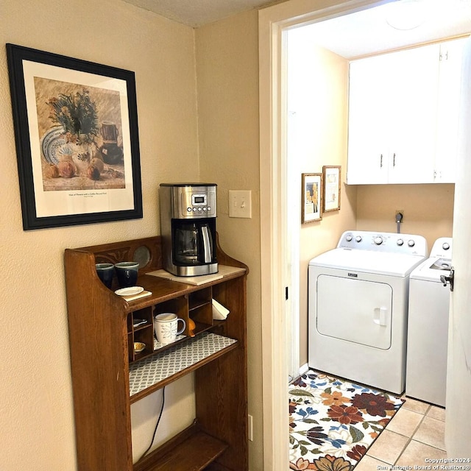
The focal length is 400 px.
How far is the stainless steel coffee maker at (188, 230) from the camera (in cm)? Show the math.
Edges: (187, 183), (189, 277)
True span ≈ 38.3 cm
Apparent span = √((189 - 187)² + (277 - 183)²) = 94 px
Depth = focal length · true span / apparent span = 400 · 38.3 / 94 = 163.0 cm
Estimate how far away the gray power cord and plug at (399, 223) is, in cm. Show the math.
Edges: (399, 211), (399, 233)
True span ≈ 18.2 cm
Apparent span = 233 - 211 = 22 px
Depth = focal length · true span / apparent span = 400 · 18.2 / 22 = 330.9 cm
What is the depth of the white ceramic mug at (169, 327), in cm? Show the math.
Edges: (166, 312), (166, 345)
True span ≈ 12.1 cm
Apparent span = 345 - 312 = 33 px
Depth = focal length · true span / apparent span = 400 · 12.1 / 33 = 146.7 cm
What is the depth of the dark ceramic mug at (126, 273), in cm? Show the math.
Edges: (126, 261), (126, 287)
True span ≈ 9.5 cm
Apparent span = 287 - 261 = 26 px
Depth = focal length · true span / apparent span = 400 · 9.5 / 26 = 146.2 cm
